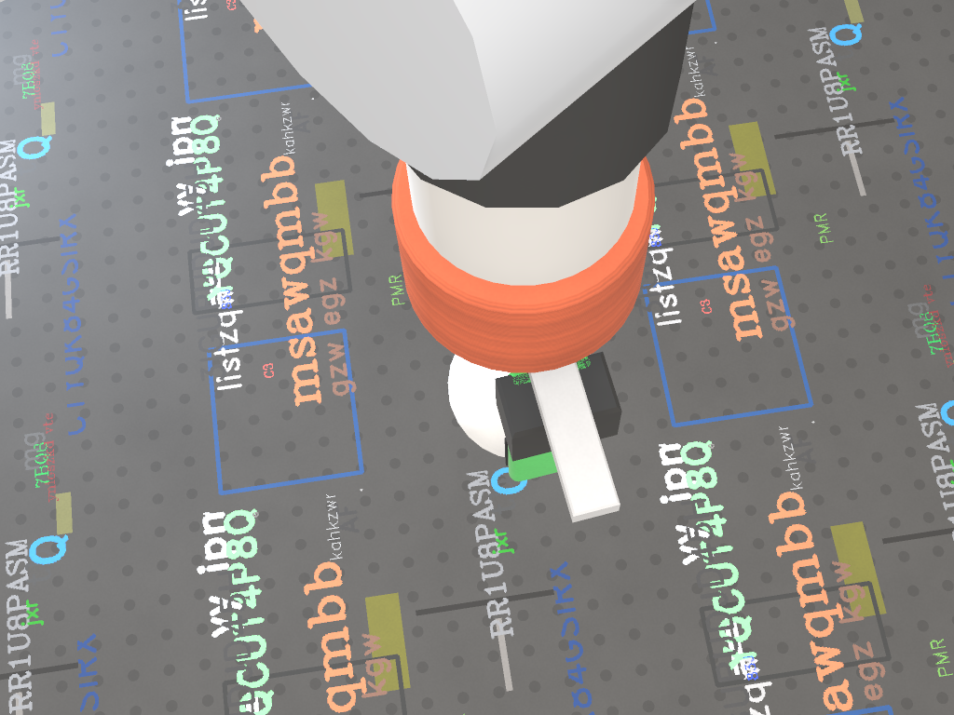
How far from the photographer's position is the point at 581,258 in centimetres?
28.4

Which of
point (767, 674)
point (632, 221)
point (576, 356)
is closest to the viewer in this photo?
point (632, 221)

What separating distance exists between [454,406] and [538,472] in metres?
0.03

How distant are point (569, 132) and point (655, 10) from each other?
4.3cm

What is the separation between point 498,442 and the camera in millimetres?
395

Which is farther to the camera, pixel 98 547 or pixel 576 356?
pixel 98 547

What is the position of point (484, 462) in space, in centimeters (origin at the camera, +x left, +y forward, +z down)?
(-0.3, 52.1, 4.0)

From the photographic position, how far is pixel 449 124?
185 mm

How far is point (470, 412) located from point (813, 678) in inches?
7.18

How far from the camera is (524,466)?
384mm

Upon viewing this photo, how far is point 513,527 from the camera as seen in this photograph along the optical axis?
51.1 centimetres

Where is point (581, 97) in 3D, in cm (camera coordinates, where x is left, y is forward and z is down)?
(-1.7, 21.8, -4.1)

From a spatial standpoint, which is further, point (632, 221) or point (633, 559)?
point (633, 559)

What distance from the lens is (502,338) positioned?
12.00 inches

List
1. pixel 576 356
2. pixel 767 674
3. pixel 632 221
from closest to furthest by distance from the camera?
pixel 632 221 < pixel 576 356 < pixel 767 674

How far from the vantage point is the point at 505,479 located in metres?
0.52

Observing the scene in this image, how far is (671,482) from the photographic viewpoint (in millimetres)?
516

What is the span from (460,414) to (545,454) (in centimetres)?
3.3

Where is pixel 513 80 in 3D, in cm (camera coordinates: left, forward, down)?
(-0.5, 17.0, -3.4)

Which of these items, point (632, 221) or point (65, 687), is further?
point (65, 687)

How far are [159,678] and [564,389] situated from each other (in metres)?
0.24

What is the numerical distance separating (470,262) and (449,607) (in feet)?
0.80

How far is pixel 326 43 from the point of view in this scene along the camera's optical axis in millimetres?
202
